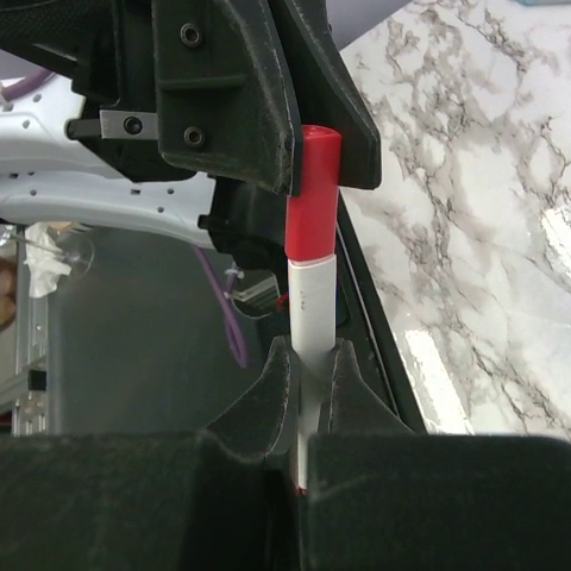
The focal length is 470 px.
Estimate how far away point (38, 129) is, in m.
0.288
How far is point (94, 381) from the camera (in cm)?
64.2
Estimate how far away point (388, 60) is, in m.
0.554
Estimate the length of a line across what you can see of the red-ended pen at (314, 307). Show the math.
Physical size ~ 1.2 cm
Endpoints: (289, 307), (334, 308)
Size in the image = sqrt((334 - 289)**2 + (308 - 307)**2) = 45 px
